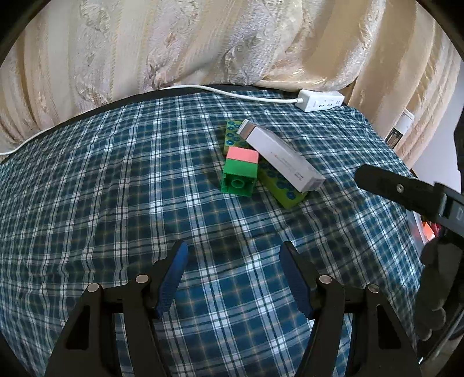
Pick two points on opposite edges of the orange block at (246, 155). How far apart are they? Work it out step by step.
Physical size ≈ 3.1 cm
Opposite edges: (227, 152), (258, 157)
Size in pixels = √((258 - 227)² + (157 - 152)²) = 31 px
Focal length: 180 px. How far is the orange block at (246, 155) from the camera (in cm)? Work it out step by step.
Depth = focal length · physical size / size in pixels = 180 · 3.1 / 31 = 18.0 cm
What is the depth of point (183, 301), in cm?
12.0
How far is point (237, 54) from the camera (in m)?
0.257
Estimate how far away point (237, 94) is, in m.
0.305
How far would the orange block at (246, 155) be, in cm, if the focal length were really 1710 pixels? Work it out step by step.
Depth = focal length · physical size / size in pixels = 1710 · 3.1 / 31 = 171.0 cm
